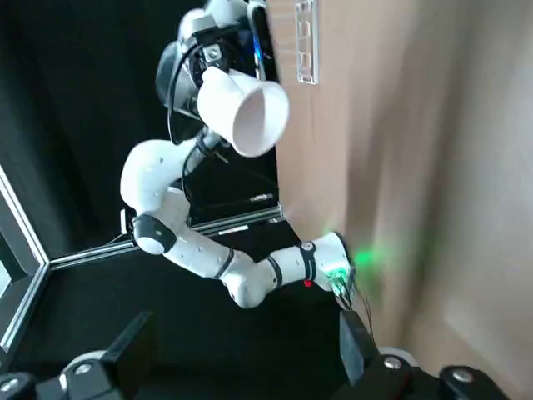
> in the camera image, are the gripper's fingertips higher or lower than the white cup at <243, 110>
Lower
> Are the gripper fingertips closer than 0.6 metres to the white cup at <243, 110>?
Yes
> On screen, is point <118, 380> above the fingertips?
No
